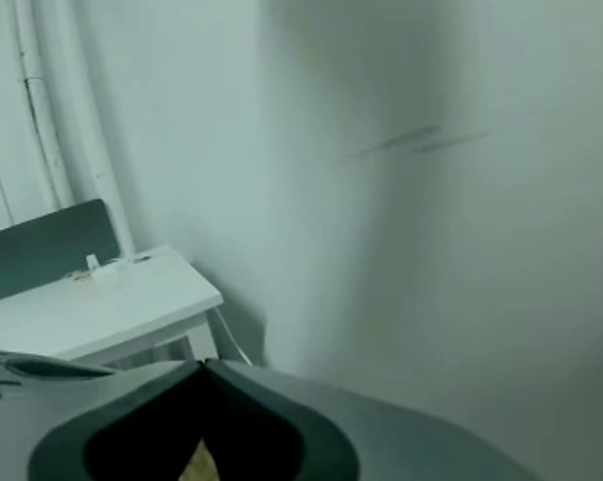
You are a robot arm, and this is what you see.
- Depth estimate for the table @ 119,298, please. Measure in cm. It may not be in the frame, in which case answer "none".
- 53.6 centimeters
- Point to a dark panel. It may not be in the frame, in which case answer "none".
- 24,250
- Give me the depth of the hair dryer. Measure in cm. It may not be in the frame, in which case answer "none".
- none
